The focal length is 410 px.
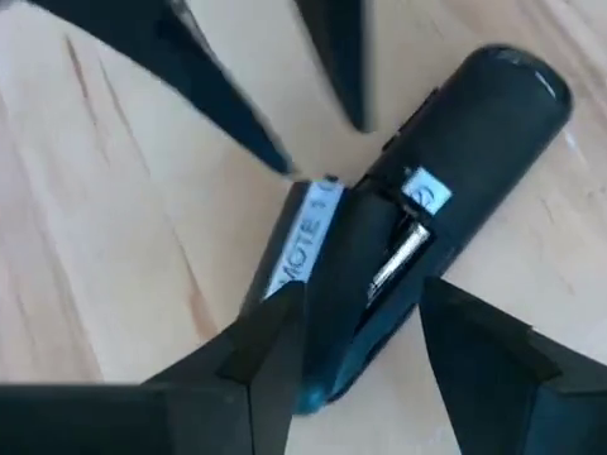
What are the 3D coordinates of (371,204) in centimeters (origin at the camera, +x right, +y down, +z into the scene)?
(2.0, -0.7, 12.0)

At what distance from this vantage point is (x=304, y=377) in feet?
0.37

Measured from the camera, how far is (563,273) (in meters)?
0.13

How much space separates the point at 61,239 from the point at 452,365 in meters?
0.15

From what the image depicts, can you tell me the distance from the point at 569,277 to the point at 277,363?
4.38 inches

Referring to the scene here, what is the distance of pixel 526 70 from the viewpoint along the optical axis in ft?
0.40

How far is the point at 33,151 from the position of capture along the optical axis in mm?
172

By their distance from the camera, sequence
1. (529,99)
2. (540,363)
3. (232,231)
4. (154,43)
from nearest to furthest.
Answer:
(540,363) < (154,43) < (529,99) < (232,231)

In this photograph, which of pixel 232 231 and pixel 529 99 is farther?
pixel 232 231

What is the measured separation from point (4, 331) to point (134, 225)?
0.194ft

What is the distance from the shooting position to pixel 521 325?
0.07m

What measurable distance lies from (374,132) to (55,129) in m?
0.13

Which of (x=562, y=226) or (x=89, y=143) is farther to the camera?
(x=89, y=143)

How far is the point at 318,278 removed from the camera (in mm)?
118

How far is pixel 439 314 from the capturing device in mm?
91

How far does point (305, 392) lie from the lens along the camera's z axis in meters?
0.11

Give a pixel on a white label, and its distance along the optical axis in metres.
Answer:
[306,234], 0.122 metres

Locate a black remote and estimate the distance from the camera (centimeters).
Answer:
(435, 216), 12.0 centimeters

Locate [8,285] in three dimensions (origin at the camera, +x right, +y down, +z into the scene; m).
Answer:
(-0.109, 0.021, 0.159)
